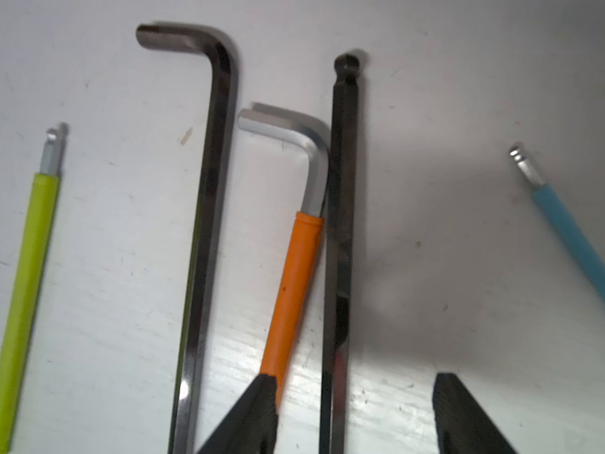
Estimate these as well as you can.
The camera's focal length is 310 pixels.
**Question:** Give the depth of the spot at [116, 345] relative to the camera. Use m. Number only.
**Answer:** 0.154

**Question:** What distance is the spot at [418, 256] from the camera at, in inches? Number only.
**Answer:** 4.7

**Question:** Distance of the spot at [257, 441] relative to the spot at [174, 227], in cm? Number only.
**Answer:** 9.0

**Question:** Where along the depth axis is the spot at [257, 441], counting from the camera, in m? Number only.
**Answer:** 0.083

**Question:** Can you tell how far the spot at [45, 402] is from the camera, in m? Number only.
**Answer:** 0.164

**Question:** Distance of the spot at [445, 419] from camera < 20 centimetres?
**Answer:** yep

